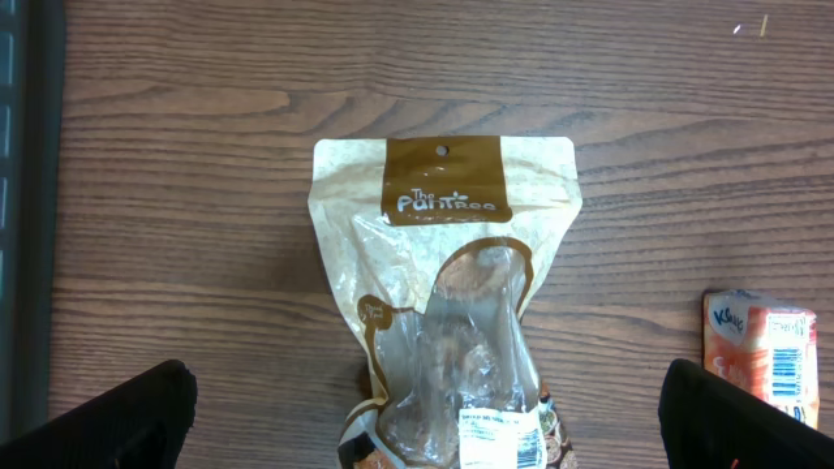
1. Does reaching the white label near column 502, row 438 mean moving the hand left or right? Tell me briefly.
Right, I think.
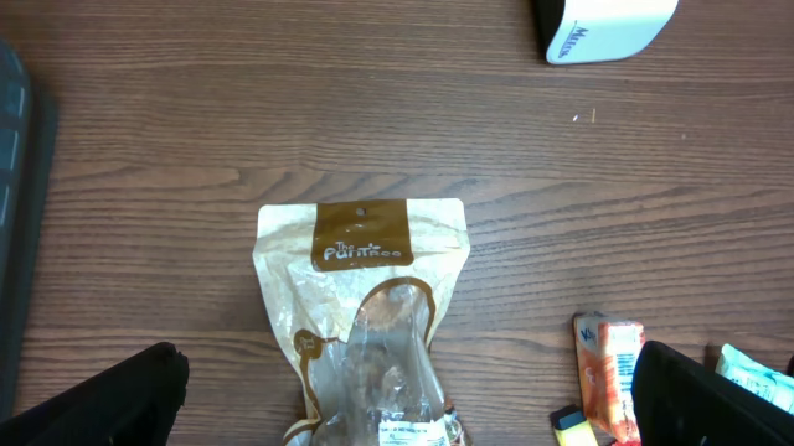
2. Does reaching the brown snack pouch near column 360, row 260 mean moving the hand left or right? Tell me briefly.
Left, I think.
